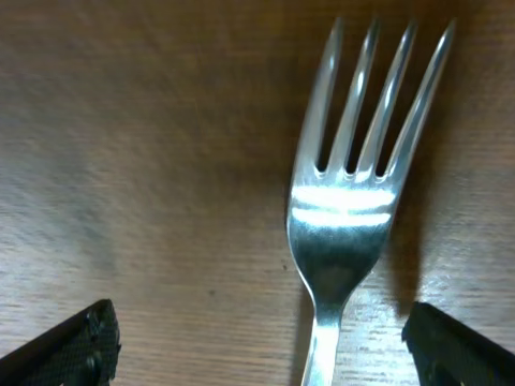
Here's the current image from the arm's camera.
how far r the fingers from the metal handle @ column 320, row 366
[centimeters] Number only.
2.8
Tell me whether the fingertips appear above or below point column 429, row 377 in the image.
Above
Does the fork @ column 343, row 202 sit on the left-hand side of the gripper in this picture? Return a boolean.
False
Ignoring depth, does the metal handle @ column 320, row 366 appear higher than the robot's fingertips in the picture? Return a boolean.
False
